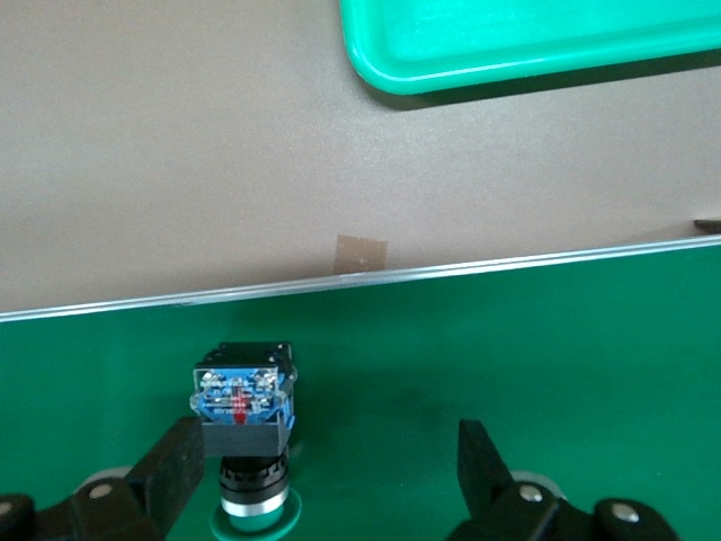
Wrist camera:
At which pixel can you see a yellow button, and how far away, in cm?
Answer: I don't see a yellow button.
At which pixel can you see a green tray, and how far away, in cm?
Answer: 530,46, 22.7 centimetres
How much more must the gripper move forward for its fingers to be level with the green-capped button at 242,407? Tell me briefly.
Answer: Roughly 0.6 centimetres.
